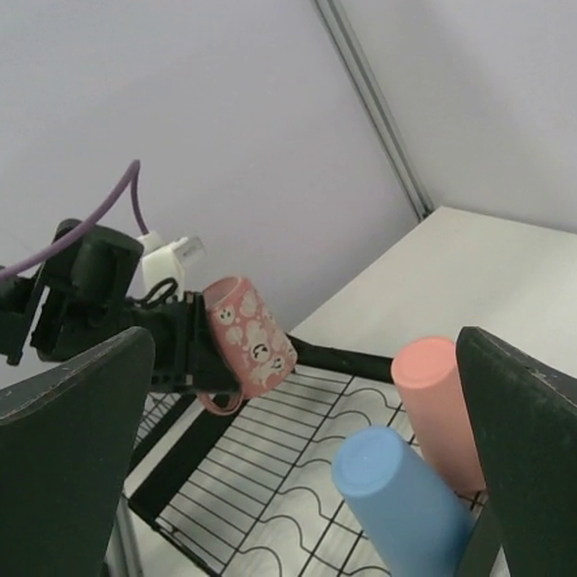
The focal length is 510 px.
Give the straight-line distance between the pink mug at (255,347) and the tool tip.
39.9 cm

